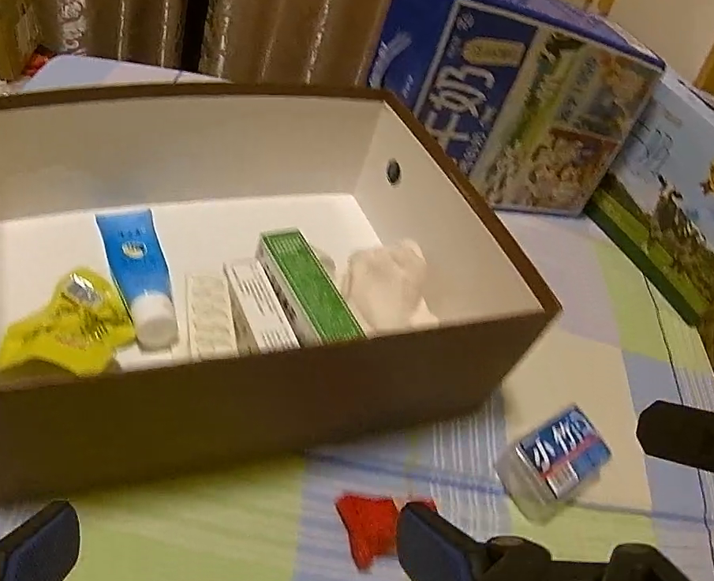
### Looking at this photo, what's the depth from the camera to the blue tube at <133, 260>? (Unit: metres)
0.41 m

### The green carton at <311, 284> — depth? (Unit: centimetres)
38 cm

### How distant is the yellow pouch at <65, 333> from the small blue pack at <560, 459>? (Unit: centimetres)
34 cm

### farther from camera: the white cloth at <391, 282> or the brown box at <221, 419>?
the white cloth

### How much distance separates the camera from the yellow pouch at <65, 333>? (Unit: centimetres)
33 cm

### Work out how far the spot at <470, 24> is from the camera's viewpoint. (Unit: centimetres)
44 cm

